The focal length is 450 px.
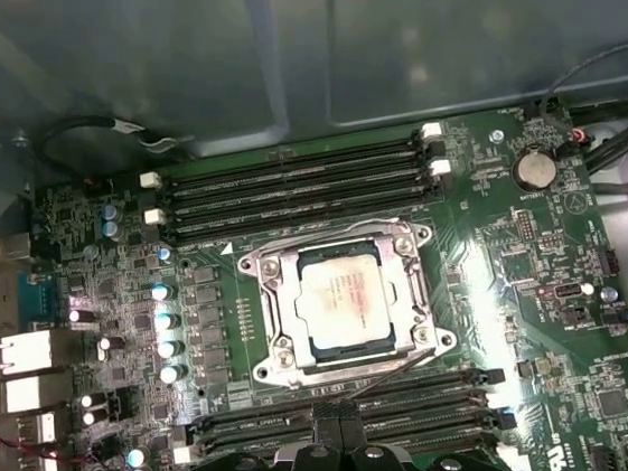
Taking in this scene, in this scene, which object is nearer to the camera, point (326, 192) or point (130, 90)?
point (130, 90)

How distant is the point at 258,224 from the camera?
0.776 ft

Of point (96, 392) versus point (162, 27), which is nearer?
point (162, 27)

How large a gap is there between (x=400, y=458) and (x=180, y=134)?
0.593 feet

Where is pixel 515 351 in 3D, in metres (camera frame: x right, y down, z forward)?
(0.102, 0.059, 0.222)

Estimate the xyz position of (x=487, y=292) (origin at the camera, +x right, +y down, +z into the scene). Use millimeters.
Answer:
(90, 29, 229)

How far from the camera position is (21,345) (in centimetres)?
19.8

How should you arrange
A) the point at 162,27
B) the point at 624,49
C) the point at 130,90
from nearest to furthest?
the point at 162,27, the point at 130,90, the point at 624,49

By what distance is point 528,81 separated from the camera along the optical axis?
22.8 cm

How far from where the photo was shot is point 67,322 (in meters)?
0.227

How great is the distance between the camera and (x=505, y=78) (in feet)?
0.732

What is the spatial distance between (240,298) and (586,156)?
21.0cm

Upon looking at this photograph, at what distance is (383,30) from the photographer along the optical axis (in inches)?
6.71

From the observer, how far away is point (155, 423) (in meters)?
0.218

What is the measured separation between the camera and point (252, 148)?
9.74 inches

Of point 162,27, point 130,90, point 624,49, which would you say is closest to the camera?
point 162,27

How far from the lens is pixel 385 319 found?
0.719 feet

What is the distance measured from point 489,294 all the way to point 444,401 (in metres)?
0.059

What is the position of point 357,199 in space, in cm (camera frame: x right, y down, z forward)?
(2.3, -1.9, 23.8)

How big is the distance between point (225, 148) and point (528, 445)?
0.218m

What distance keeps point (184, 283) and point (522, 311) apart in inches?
6.90

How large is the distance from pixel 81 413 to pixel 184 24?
0.619ft

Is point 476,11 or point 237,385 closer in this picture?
point 476,11
